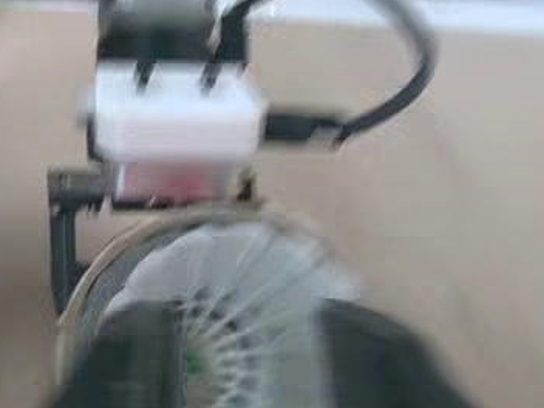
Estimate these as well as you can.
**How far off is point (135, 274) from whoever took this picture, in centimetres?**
~12.0 centimetres

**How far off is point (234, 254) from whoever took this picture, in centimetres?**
~12.6 centimetres

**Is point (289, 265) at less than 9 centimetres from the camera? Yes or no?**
No

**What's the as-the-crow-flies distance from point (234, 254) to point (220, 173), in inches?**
~2.7 inches

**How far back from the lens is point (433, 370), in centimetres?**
~7.6 centimetres

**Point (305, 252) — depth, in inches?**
~4.8 inches

